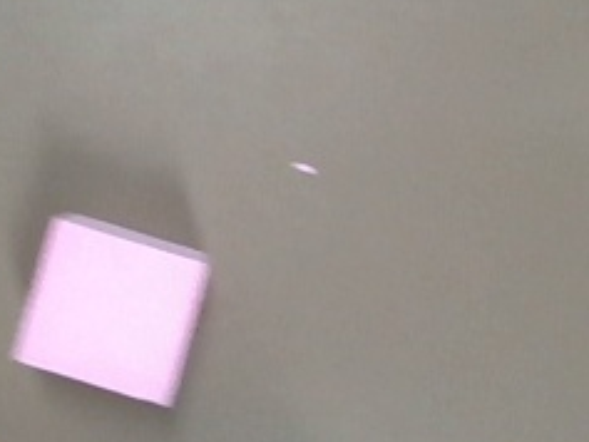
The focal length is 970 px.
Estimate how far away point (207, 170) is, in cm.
44.8
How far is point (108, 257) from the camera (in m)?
0.384
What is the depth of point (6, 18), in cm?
44.1
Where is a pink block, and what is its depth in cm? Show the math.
Pixel: (115, 294)
Edges: (33, 284), (192, 332)
Span in the image = sqrt((192 - 33)^2 + (332 - 284)^2) = 166 px
Real span ≈ 6.6 cm
Distance = focal length * real span / span in the image = 970 * 6.6 / 166 = 38.6 cm
